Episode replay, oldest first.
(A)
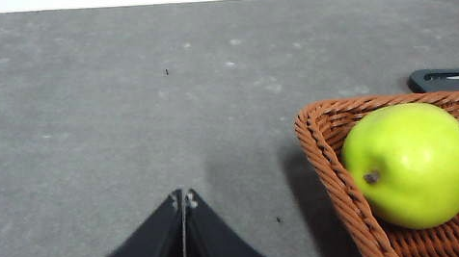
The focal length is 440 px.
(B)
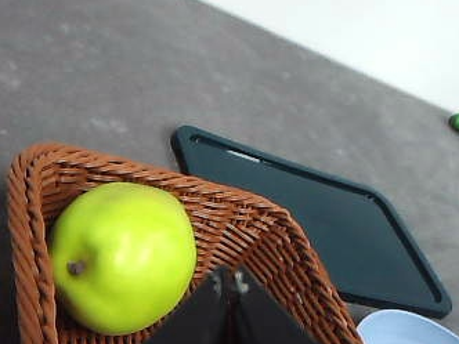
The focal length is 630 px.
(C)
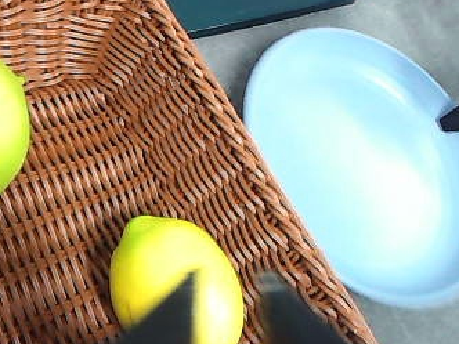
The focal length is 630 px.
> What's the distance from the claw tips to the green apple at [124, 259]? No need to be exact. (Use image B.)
166 mm
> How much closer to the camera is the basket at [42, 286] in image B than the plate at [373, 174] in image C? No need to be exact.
189 mm
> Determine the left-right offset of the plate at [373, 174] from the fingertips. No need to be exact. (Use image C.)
right 100 mm
